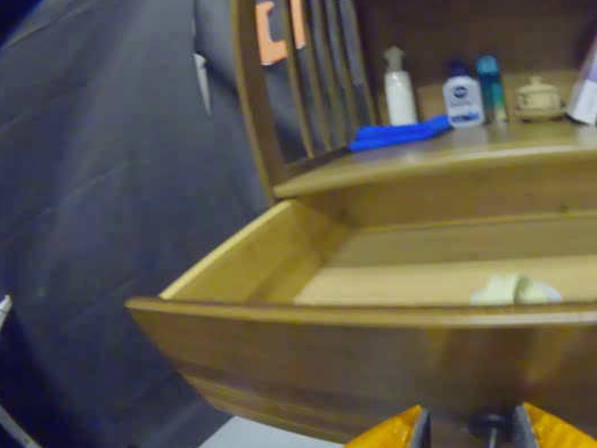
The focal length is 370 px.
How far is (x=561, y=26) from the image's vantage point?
41.0cm

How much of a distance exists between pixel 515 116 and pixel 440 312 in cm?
56.2

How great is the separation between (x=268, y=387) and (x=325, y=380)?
53 millimetres

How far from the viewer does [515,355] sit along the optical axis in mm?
95

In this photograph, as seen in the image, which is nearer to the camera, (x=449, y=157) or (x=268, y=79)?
(x=449, y=157)

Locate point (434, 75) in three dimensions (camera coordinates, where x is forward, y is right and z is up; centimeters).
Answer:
(57.7, 20.9, 30.8)

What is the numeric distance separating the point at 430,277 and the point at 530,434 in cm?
25.6

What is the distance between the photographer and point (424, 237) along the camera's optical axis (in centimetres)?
41.8

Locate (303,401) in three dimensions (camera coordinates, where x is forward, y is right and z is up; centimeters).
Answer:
(18.0, -0.6, -10.7)

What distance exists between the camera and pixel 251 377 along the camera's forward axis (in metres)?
0.20

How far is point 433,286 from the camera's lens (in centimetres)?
31.1

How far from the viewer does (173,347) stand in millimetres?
242

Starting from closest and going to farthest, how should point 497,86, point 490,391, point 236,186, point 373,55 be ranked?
point 490,391, point 497,86, point 373,55, point 236,186

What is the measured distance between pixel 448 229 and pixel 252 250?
234 millimetres

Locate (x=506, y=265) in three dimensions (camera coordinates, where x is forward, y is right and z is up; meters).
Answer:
(0.297, 0.191, -0.043)

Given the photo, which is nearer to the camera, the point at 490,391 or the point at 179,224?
the point at 490,391

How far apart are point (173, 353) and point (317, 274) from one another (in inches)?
8.87

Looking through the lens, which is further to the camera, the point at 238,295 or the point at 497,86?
the point at 497,86

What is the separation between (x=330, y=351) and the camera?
0.14 metres

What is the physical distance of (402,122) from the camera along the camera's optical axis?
0.59 metres

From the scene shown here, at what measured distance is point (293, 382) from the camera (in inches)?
6.84

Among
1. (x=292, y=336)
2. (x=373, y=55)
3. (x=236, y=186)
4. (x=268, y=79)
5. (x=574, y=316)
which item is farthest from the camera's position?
(x=236, y=186)

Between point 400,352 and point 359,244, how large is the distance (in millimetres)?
348
